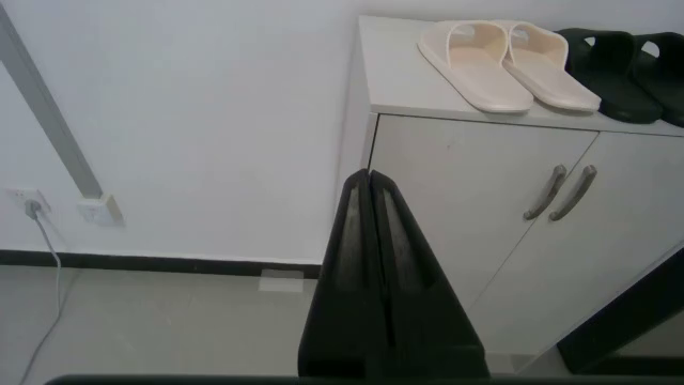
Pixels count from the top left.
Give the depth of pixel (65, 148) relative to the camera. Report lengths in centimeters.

Roughly 61.9 cm.

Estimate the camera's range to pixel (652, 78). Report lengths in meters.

0.373 m or so.

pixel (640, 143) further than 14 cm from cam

Yes.

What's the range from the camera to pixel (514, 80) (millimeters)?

Maybe 344 mm.

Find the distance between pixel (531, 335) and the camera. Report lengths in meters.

Estimated at 0.666 m.

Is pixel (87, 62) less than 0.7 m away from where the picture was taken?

Yes.

